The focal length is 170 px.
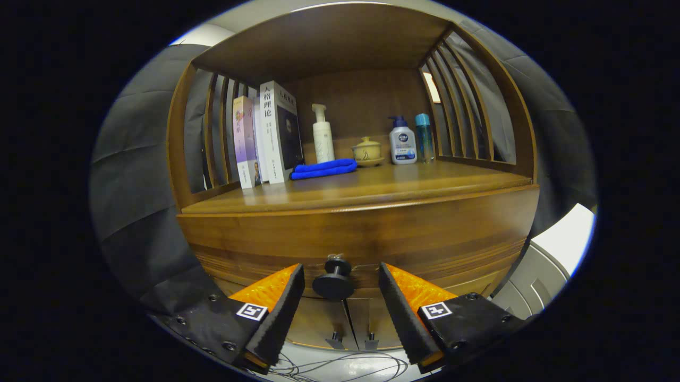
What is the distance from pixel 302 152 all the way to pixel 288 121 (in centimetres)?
12.0

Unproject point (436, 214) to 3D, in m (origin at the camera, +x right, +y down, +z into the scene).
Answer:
(0.084, 0.017, 0.144)

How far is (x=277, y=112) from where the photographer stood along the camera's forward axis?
30.9cm

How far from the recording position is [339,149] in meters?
0.482

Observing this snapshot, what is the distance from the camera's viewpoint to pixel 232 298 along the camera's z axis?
68 mm

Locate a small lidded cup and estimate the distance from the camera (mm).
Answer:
[367,151], 389 mm

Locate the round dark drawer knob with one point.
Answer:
(333, 282)

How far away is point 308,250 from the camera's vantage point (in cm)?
16.5

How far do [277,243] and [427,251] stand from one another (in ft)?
0.509

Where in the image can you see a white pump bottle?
(323, 135)

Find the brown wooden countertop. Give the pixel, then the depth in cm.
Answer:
[372, 193], 16.1 cm

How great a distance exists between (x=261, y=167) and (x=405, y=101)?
1.478ft

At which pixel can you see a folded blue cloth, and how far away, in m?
[323, 168], 0.342 m

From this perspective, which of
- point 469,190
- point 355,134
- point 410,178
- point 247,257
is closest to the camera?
point 469,190

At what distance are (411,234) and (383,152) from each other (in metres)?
0.370

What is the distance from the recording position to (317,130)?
378mm

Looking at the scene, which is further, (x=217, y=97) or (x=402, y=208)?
(x=217, y=97)

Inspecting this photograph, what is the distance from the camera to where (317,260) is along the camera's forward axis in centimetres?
16.7

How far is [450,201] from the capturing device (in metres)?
0.140

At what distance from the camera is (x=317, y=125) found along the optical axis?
375 mm

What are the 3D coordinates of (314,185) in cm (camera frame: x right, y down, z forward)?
(-4.3, -2.1, 24.7)

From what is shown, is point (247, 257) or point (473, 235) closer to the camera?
point (473, 235)
